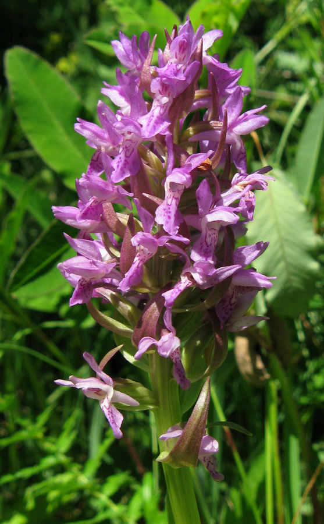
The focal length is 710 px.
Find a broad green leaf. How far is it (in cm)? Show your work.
Position in the image: (285, 245)
Edge pixels: (274, 170), (294, 315)
Apparent size = √((294 − 274)² + (315 − 170)²) = 146 px
True size ≈ 3.8 cm
Distance = focal length × true size ÷ apparent size = 710 × 3.8 ÷ 146 = 18.5 cm
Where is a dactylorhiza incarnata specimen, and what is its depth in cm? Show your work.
Position in the image: (168, 232)
Edge pixels: (171, 504), (175, 29)
Apparent size = √((175 − 171)² + (504 − 29)²) = 475 px
True size ≈ 9.4 cm
Distance = focal length × true size ÷ apparent size = 710 × 9.4 ÷ 475 = 14.1 cm
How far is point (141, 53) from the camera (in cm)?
14.5
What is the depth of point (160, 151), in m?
0.144
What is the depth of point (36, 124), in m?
0.218
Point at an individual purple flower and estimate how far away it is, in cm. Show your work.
Position in the image: (242, 290)
Edge pixels: (231, 330), (257, 242)
Apparent size = √((257 − 231)² + (330 − 242)²) = 92 px
True size ≈ 1.8 cm
Distance = focal length × true size ÷ apparent size = 710 × 1.8 ÷ 92 = 13.9 cm
